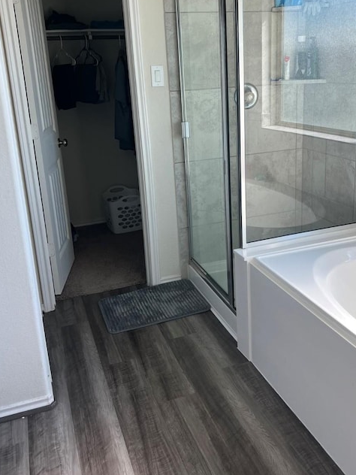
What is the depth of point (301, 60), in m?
2.625
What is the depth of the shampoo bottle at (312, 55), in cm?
259.8
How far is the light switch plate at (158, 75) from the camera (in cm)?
282.0
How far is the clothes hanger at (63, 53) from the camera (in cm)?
400.4
